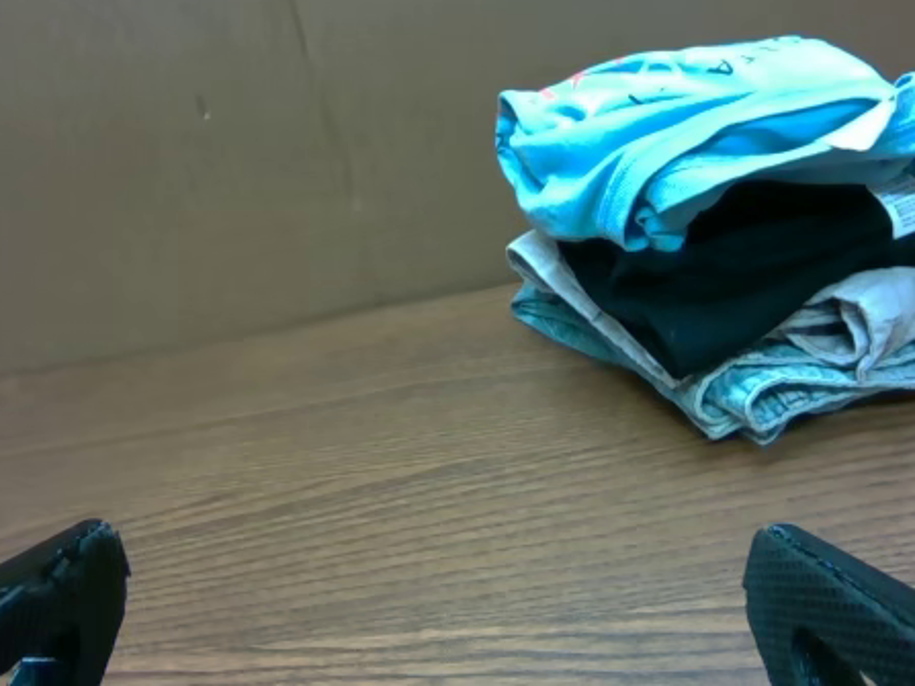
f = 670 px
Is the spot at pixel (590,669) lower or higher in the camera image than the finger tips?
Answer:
In the camera image, the spot at pixel (590,669) appears lower than the finger tips.
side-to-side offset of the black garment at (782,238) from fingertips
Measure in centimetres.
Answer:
Something like 17.0 centimetres right.
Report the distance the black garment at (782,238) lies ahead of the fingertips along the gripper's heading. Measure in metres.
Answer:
0.242 metres ahead.
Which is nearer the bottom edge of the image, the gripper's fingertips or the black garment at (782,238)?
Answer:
The gripper's fingertips are closer to the bottom edge than the black garment at (782,238).
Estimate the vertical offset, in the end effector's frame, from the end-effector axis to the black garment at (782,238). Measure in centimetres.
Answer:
Move the gripper 3.0 centimetres down.
